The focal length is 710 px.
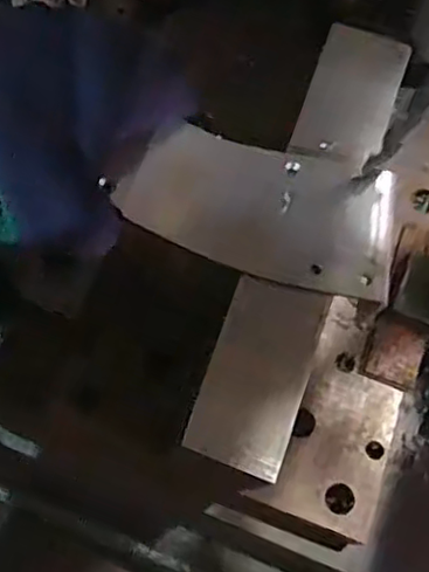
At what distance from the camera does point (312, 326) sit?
0.30 meters

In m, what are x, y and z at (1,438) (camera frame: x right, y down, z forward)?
(-0.125, 0.090, 0.406)

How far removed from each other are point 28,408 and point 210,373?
0.16 m

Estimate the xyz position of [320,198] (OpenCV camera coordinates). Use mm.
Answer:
(45, -38, 319)

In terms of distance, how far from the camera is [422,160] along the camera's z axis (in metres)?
0.48

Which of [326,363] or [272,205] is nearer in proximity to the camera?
[272,205]

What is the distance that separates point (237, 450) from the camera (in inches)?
11.19

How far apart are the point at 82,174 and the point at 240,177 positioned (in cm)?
7.2

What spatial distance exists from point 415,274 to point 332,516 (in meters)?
0.14

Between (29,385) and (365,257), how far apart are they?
0.685ft

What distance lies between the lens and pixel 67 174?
11.07 inches

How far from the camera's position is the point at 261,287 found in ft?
1.00

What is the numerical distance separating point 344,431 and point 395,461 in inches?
1.84

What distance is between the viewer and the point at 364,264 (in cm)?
31.4

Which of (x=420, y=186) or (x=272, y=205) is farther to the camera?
(x=420, y=186)

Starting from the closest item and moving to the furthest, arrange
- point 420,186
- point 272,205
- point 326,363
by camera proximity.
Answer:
1. point 272,205
2. point 326,363
3. point 420,186

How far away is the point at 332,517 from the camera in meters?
0.38

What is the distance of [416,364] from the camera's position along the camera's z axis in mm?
402

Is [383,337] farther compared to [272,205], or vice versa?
[383,337]

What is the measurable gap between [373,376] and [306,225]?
0.12 m

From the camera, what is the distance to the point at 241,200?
1.028 feet

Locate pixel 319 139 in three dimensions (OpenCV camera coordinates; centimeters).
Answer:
(4.6, -6.6, 33.1)

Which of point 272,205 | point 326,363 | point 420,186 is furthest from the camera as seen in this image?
point 420,186
